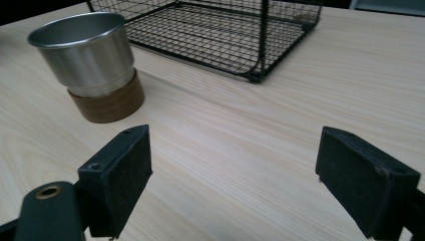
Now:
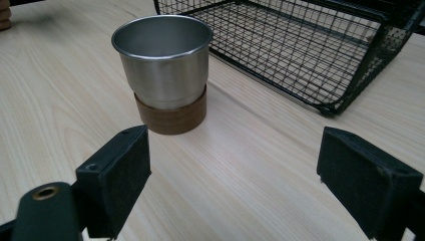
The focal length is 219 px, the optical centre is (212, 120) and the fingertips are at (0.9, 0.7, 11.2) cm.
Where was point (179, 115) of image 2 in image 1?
[113, 101]
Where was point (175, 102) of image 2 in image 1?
[106, 87]
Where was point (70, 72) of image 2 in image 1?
[11, 88]
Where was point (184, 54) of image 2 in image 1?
[100, 36]
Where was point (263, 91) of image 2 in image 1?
[197, 73]
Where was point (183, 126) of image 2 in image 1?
[120, 111]
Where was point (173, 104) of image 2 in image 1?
[105, 90]
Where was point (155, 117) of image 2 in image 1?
[90, 107]
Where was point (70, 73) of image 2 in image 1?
[11, 89]
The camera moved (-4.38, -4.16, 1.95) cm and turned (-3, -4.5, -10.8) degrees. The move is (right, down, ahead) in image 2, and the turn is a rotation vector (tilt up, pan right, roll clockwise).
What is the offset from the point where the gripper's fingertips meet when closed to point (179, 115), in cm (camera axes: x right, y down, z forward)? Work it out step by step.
Same point in image 1: (113, 101)
Lens distortion: small
With the camera's turn undone = (113, 101) rotated by (3, 4.5, 10.8) degrees = (138, 74)
Disparity in x = 138 - 179 = -41 px
Pixels from centre = 138 - 212 = -74 px
Depth = (focal length * move right - pixels from centre * move ahead) / disparity = (219 * (-4.38) - (-74) * 1.95) / (-41) = (-959.22 - (-144.3)) / (-41) = -814.92 / (-41) = 19.9 cm
Right of the camera = (x - centre x) * depth / focal length = (179 - 212) * 19.9 / 219 = -3.0 cm
Down from the camera = (y - centre y) * depth / focal length = (115 - 120) * 19.9 / 219 = -0.5 cm
From the fingertips = (right, down, depth) - fingertips = (-3.0, -0.5, 19.9) - (0.9, 0.7, 11.2) = (-3.9, -1.2, 8.7) cm
If I closed now, would that point be between the fingertips? no
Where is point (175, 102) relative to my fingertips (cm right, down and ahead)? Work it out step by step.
Same point in image 1: (106, 87)
Lens distortion: small
With the camera's turn undone = (106, 87) rotated by (3, 4.5, 10.8) degrees = (134, 59)
Disparity in y = 59 - 102 = -43 px
Pixels from centre = 59 - 120 = -61 px
Depth = (focal length * move down - pixels from centre * move ahead) / disparity = (219 * (-4.16) - (-61) * 1.95) / (-43) = (-911.04 - (-118.95)) / (-43) = -792.09 / (-43) = 18.4 cm
Right of the camera = (x - centre x) * depth / focal length = (175 - 212) * 18.4 / 219 = -3.1 cm
Down from the camera = (y - centre y) * depth / focal length = (102 - 120) * 18.4 / 219 = -1.5 cm
From the fingertips = (right, down, depth) - fingertips = (-3.1, -1.5, 18.4) - (0.9, 0.7, 11.2) = (-4.0, -2.2, 7.2) cm
If I closed now, would that point be between the fingertips? no
